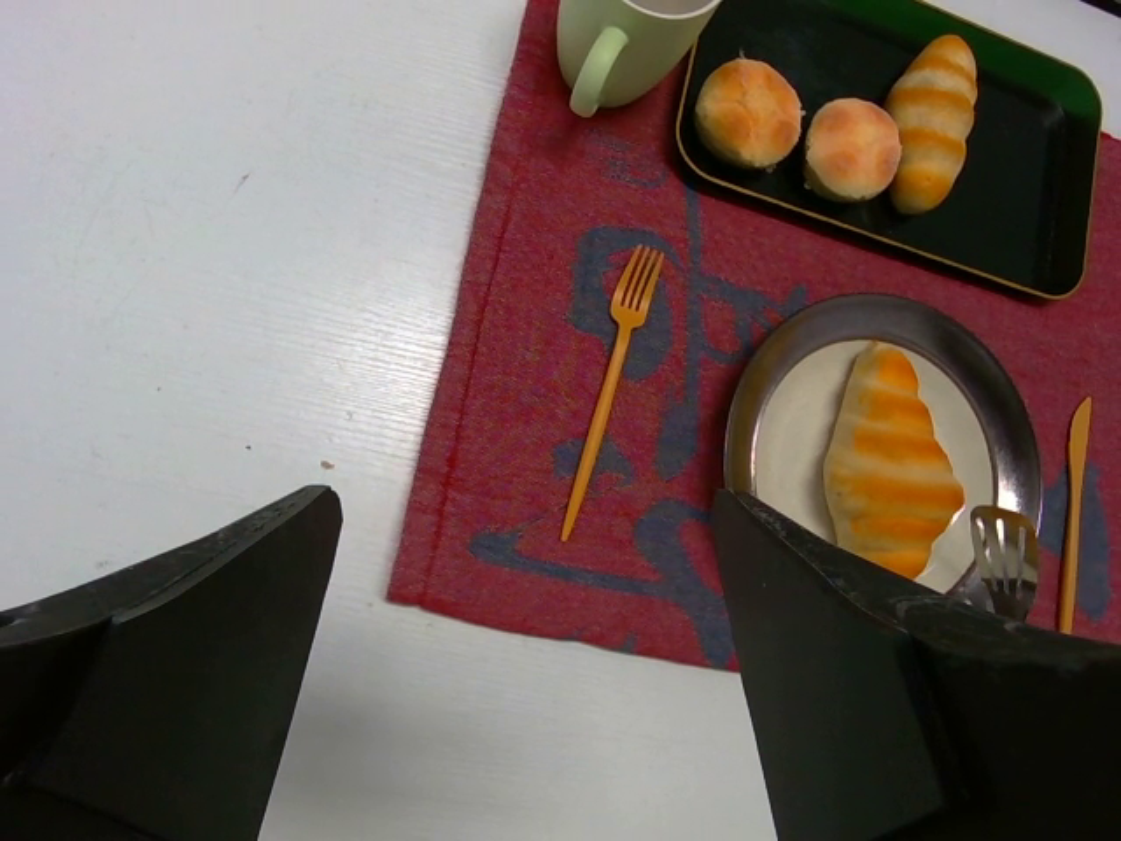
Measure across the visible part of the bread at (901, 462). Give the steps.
Physical size ~ 7.2 cm
Endpoints: (831, 440), (956, 480)
Size in the image = sqrt((956 - 831)**2 + (480 - 440)**2) = 131 px
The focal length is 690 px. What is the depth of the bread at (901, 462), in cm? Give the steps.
Depth = focal length * physical size / size in the image = 690 * 7.2 / 131 = 37.9 cm
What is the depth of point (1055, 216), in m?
0.49
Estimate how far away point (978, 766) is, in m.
0.06
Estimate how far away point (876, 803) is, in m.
0.08
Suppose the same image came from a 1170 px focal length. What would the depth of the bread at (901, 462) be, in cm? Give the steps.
Depth = focal length * physical size / size in the image = 1170 * 7.2 / 131 = 64.3 cm
